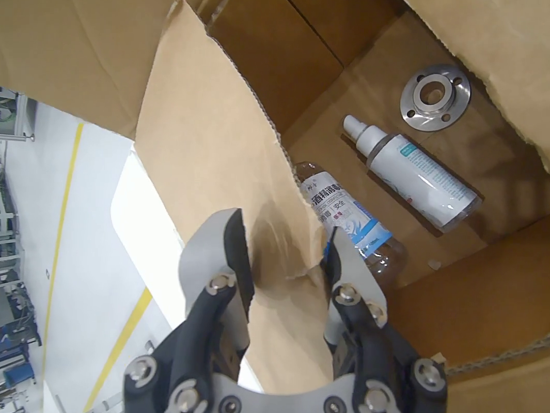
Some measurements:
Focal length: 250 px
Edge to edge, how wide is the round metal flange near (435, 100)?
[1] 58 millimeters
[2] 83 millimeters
1
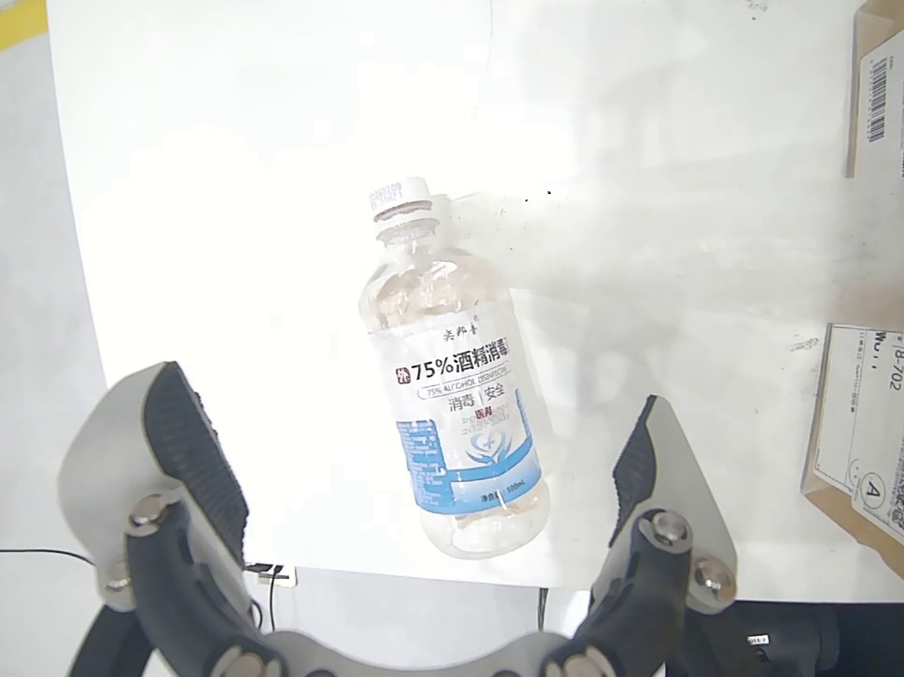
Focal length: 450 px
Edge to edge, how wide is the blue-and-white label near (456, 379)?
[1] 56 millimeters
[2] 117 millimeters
1
